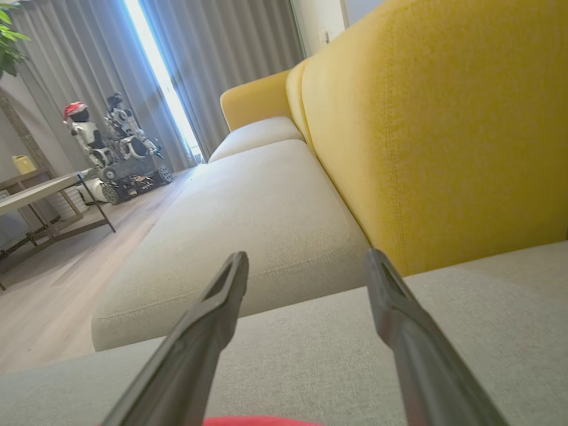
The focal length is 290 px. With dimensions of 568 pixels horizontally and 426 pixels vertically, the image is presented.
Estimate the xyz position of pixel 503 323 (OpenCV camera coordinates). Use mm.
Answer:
(195, 98, 236)

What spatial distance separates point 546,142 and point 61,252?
264.3 centimetres

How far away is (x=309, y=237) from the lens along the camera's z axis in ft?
1.78

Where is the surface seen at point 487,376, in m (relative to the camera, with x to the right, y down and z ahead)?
(0.152, 0.122, 0.196)

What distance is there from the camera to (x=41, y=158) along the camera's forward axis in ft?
9.67

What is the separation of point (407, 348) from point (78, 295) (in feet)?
5.66

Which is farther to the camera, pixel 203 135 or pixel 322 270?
pixel 203 135

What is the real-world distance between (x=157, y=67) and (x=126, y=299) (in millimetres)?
3472

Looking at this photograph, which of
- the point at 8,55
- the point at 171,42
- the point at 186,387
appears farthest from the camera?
the point at 171,42

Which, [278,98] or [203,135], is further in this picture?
[203,135]

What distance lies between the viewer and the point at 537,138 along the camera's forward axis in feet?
1.22

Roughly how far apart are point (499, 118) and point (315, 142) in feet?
2.86

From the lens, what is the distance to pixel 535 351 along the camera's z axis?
0.20 m

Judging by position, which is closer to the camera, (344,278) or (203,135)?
(344,278)

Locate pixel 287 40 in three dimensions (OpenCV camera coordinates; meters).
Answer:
(0.046, -1.861, 3.284)

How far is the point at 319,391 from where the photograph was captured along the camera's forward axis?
22.6 cm

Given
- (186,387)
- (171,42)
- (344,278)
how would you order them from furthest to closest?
(171,42)
(344,278)
(186,387)

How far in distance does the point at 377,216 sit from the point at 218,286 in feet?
1.39

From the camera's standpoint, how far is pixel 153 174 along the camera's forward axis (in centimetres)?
318.1

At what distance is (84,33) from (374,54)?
12.963 feet

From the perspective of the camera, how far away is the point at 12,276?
197.8 centimetres

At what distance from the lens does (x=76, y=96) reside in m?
3.41

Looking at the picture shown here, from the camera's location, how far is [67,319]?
123.9 cm
